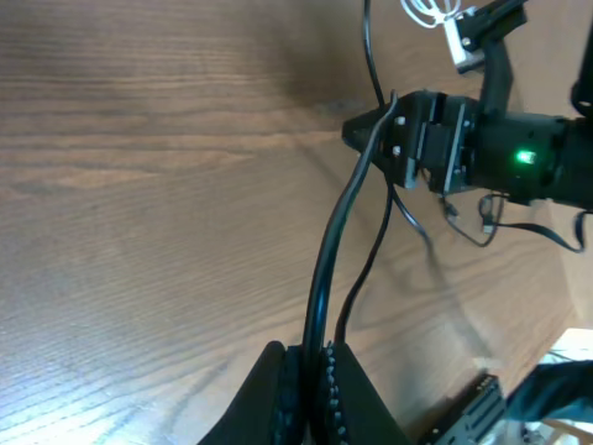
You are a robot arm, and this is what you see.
### Of the spot at (x=274, y=277) and the spot at (x=36, y=97), which has the smaller depth?
the spot at (x=36, y=97)

### Check if the spot at (x=177, y=291) is closer to camera than the spot at (x=269, y=219). Yes or no?
yes

### From where this photo was taken, how far away is the spot at (x=470, y=71)? Round it.
approximately 0.29 metres

### How far apart are the spot at (x=177, y=291) and the spot at (x=470, y=71) in real space, point to point? Round it.
approximately 0.30 metres

### What's the straight distance from the spot at (x=328, y=151) over to the spot at (x=269, y=219)? Round it.
approximately 0.12 metres

### The spot at (x=503, y=82) — depth? Round it.
approximately 0.27 metres

### Tell me how far into the scene the spot at (x=328, y=151) sits, measured from the camera. Round it.
approximately 0.48 metres

